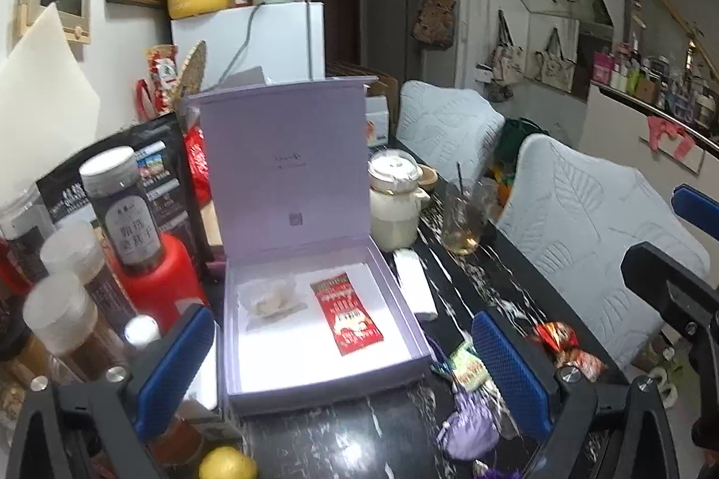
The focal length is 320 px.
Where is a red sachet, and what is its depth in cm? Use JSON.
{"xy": [346, 318], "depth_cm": 39.9}
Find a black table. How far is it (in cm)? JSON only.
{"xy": [342, 474], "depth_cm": 23.6}
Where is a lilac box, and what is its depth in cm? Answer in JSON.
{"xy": [408, 321], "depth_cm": 35.7}
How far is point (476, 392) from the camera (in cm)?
27.5
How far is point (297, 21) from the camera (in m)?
0.879
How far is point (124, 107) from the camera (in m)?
0.614
